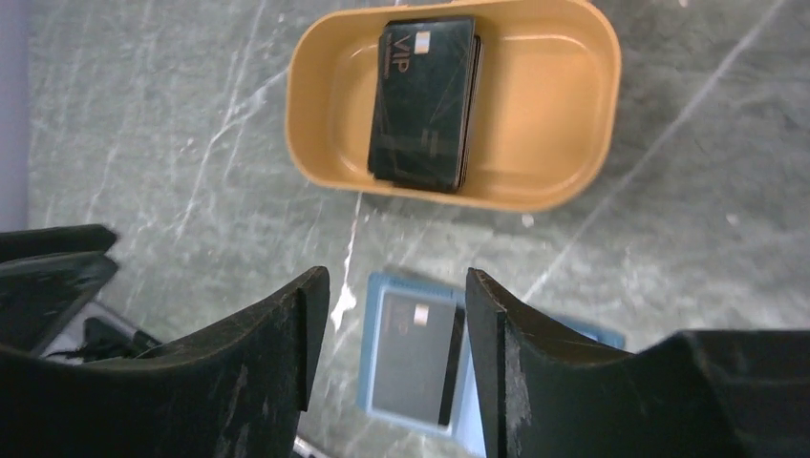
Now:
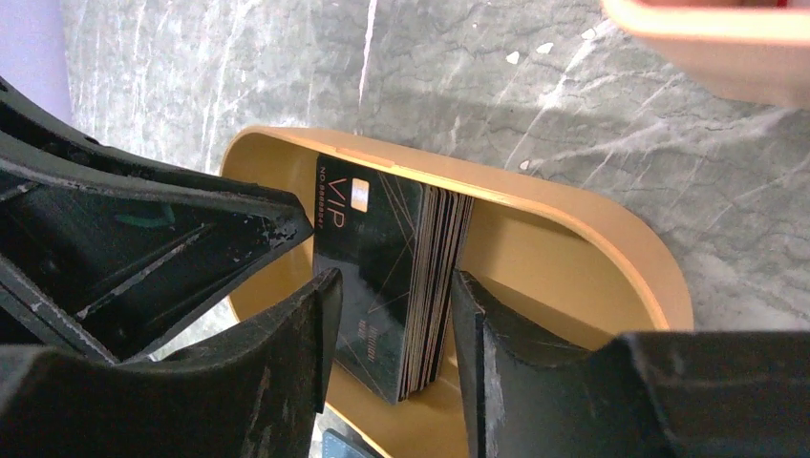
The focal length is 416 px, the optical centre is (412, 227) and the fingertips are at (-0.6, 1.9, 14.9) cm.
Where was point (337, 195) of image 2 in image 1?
[402, 49]
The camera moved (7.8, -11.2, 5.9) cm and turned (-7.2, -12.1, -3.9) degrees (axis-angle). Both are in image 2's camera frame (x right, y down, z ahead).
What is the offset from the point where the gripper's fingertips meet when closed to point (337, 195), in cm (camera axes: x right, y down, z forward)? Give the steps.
Match in image 1: (402, 49)
Lens distortion: small
Without the rotation = (402, 49) rotated by (7.2, 12.1, 3.9) degrees = (508, -19)
Shift in y = -19 - 195 = -214 px
Pixels from centre = -19 - 227 = -246 px
Depth = (focal length * move down - pixels from centre * move ahead) / shift = (416 * (-11.2) - (-246) * 5.9) / (-214) = (-4659.2 - (-1451.4)) / (-214) = -3207.8 / (-214) = 15.0 cm
Right of the camera = (x - centre x) * depth / focal length = (337 - 412) * 15.0 / 416 = -2.7 cm
Down from the camera = (y - centre y) * depth / focal length = (195 - 227) * 15.0 / 416 = -1.2 cm
From the fingertips = (right, down, depth) - fingertips = (-2.7, -1.2, 15.0) - (-0.6, 1.9, 14.9) = (-2.1, -3.1, 0.1) cm
Between the fingers? no
